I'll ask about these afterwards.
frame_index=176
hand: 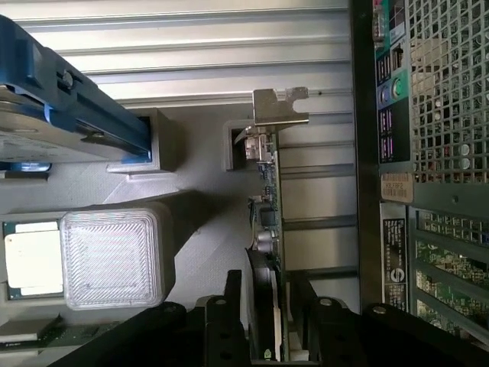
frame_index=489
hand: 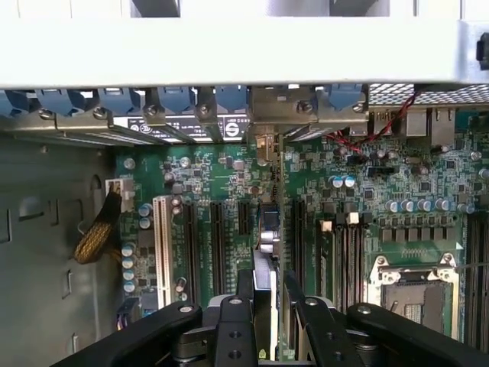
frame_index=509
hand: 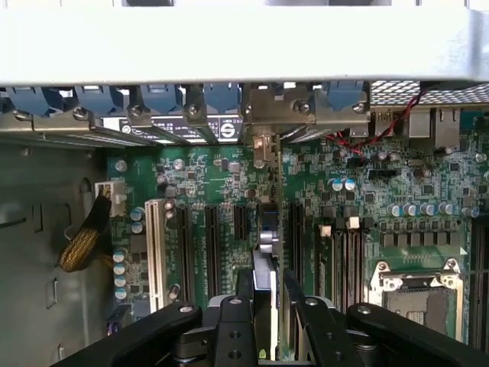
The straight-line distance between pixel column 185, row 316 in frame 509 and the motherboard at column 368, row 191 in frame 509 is 17.5 cm.
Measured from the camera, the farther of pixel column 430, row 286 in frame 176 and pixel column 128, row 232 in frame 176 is pixel column 430, row 286 in frame 176.
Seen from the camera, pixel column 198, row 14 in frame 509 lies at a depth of 6.6 cm.
